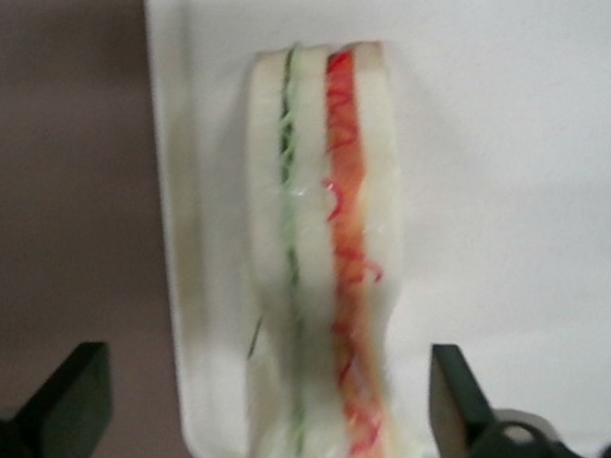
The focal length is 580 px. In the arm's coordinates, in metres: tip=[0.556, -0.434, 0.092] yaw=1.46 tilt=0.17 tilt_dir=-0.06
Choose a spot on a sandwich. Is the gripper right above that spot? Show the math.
Sandwich: pixel (329, 269)
Where the gripper would land: (275, 343)
Error right in the picture ≈ 0.016 m
Error up in the picture ≈ 0.022 m
Picture right, in the arm's axes = (cos(yaw), sin(yaw)) = (cos(1.46), sin(1.46)) = (0.111, 0.994)
Picture up, in the arm's axes = (-sin(yaw), cos(yaw)) = (-0.994, 0.111)
Move = error right × picture right + error up × picture up = 0.016 × (0.111, 0.994) + 0.022 × (-0.994, 0.111) = (-0.020, 0.018) m
New position = tip + move = (0.556, -0.434) + (-0.020, 0.018) = (0.536, -0.416) m
Length of the move = √((-0.020)² + 0.018²) = 0.027 m
Lined up (within 0.02 m)? 0.027 ≥ 0.02, so no
